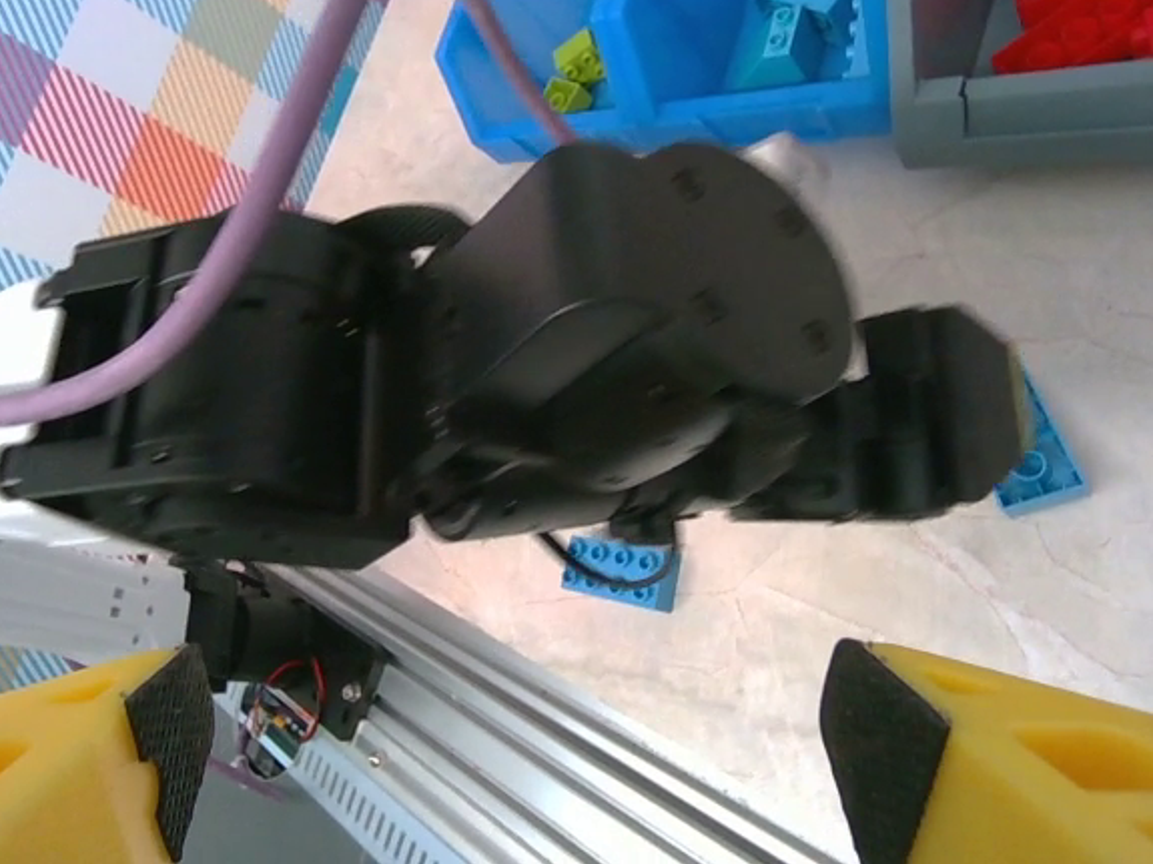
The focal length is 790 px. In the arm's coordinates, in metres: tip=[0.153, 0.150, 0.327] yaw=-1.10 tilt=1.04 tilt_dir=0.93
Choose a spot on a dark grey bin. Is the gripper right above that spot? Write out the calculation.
Dark grey bin: pixel (963, 115)
Going straight down, the gripper lands at: (989, 724)
Error right in the image ≈ 0.059 m (measured parallel to the ground, though from here the point appears left of the landing spot)
Error up in the image ≈ 0.250 m
Image right, in the arm's axes = (cos(yaw), sin(yaw)) = (cos(-1.10), sin(-1.10)) = (0.454, -0.891)
Image up, in the arm's axes = (-sin(yaw), cos(yaw)) = (0.891, 0.454)
Move = error right * image right + error up * image up = 0.059 * (0.454, -0.891) + 0.250 * (0.891, 0.454) = (0.250, 0.061) m
Goal = tip + move = (0.153, 0.150) + (0.250, 0.061) = (0.403, 0.211) m
Length of the move = sqrt(0.250^2 + 0.061^2) = 0.257 m
Lined up (within 0.02 m)? 0.257 >= 0.02, so no
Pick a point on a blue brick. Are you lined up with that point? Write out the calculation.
Blue brick: pixel (628, 562)
Going straight down, the gripper lands at: (989, 724)
Error right in the image ≈ -0.153 m
Error up in the image ≈ 0.087 m
Image right, in the arm's axes = (cos(yaw), sin(yaw)) = (cos(-1.10), sin(-1.10)) = (0.454, -0.891)
Image up, in the arm's axes = (-sin(yaw), cos(yaw)) = (0.891, 0.454)
Move = error right * image right + error up * image up = -0.153 * (0.454, -0.891) + 0.087 * (0.891, 0.454) = (0.008, 0.176) m
Goal = tip + move = (0.153, 0.150) + (0.008, 0.176) = (0.161, 0.326) m
Length of the move = sqrt(0.008^2 + 0.176^2) = 0.176 m
Lined up (within 0.02 m)? 0.176 >= 0.02, so no
